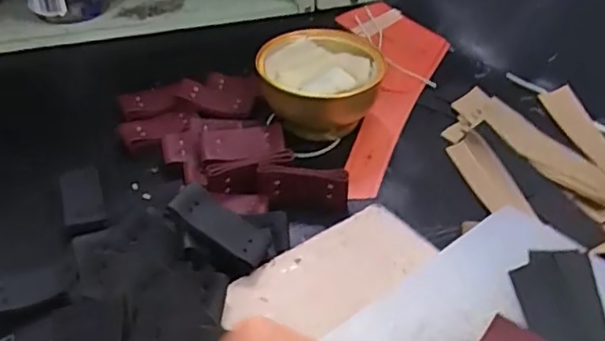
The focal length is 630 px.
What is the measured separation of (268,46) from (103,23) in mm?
214

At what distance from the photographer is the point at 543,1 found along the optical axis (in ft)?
1.911

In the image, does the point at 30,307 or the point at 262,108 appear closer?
the point at 30,307

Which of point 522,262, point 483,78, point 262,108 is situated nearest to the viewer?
point 522,262

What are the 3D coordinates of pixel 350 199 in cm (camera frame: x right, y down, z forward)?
(3.4, 2.1, 44.8)

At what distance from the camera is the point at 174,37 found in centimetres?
66.5

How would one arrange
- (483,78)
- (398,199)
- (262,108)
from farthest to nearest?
(483,78), (262,108), (398,199)

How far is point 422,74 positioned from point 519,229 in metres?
0.246

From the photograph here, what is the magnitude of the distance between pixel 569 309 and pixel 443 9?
1.391 ft

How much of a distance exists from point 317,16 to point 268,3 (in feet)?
0.180

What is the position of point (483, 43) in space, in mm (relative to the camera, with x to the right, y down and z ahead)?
(175, -123, 607)

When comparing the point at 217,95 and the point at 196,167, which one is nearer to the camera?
the point at 196,167

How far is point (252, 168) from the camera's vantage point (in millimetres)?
439

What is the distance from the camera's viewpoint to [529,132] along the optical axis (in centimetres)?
49.6

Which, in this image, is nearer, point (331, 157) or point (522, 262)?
point (522, 262)

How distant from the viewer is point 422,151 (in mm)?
492

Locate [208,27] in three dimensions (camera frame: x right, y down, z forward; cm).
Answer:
(-9.9, -15.1, 66.4)

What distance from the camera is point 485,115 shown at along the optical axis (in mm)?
503

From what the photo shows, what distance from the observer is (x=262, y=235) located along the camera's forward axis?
385 mm

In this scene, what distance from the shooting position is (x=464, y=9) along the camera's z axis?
2.111ft

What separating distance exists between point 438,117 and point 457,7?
184 millimetres

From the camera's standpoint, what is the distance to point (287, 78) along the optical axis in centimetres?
52.4

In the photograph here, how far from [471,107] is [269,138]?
0.561ft
